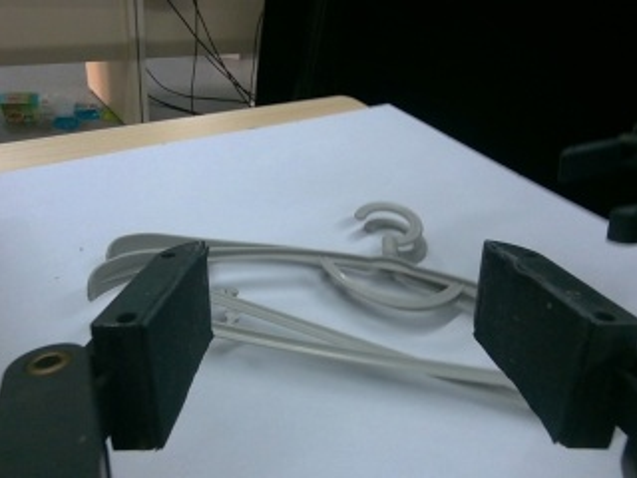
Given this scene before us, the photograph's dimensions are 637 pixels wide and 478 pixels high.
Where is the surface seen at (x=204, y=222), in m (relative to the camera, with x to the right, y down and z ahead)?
(-0.107, -0.016, 0.400)

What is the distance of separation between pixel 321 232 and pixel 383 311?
10.7cm

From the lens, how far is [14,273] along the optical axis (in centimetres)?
31.6

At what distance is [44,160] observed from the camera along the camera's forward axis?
0.456 metres

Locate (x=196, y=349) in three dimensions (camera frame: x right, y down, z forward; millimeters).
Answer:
(-25, 22, 87)

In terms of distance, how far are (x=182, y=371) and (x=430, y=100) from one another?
119.2 cm

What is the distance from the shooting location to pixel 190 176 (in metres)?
0.456

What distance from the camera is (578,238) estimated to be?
0.481 meters

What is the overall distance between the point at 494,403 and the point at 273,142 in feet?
1.281

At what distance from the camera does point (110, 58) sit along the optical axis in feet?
4.962

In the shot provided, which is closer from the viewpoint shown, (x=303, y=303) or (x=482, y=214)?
(x=303, y=303)

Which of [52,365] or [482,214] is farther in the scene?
[482,214]

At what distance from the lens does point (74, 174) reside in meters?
0.427

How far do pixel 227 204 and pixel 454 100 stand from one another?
0.858 metres

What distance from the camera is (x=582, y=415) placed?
7.3cm

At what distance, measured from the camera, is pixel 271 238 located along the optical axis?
15.63 inches

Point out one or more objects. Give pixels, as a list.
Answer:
- hangers [349,287]

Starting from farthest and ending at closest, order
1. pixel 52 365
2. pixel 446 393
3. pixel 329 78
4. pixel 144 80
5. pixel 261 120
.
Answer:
pixel 144 80 → pixel 329 78 → pixel 261 120 → pixel 446 393 → pixel 52 365
